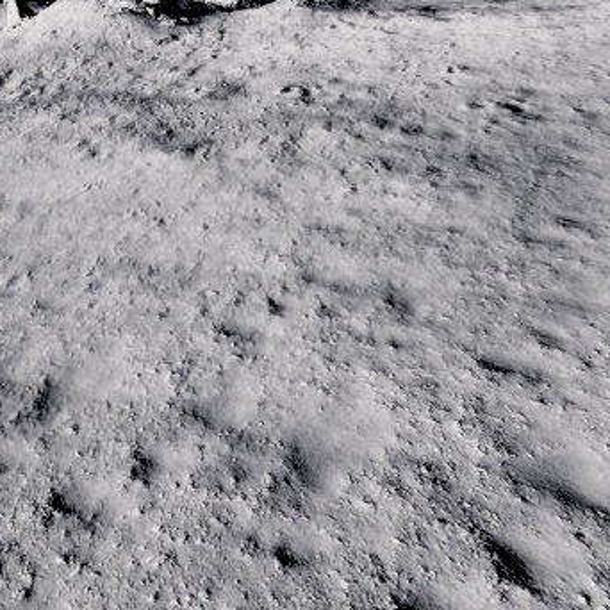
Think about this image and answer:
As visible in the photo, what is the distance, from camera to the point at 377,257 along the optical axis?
11343 mm

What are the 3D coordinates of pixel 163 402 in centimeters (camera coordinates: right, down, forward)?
(-202, 139, 781)

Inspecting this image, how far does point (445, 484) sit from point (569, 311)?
429 centimetres

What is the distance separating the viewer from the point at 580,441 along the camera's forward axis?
663cm

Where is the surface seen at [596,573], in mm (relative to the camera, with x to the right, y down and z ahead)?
(2528, 2371, 5041)

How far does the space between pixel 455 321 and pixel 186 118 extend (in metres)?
15.9

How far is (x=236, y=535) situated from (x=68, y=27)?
46.3 m

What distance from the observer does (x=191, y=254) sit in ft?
40.4

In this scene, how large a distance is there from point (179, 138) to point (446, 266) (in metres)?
12.3

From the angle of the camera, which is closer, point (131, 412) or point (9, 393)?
point (131, 412)

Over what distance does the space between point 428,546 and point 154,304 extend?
22.7ft

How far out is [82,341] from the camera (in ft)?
31.2

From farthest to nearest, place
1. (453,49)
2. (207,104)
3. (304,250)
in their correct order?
(453,49) → (207,104) → (304,250)

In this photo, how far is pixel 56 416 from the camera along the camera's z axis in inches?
302

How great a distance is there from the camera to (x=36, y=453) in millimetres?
6917

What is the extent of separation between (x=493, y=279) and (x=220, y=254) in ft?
17.3

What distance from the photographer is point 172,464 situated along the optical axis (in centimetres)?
661

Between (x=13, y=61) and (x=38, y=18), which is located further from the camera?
(x=38, y=18)

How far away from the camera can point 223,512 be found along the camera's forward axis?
583cm

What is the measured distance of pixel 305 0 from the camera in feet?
147

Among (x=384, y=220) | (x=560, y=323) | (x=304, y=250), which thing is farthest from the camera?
(x=384, y=220)

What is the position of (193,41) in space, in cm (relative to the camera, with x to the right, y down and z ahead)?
(-718, -1577, 3813)

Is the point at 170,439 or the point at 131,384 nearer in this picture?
the point at 170,439
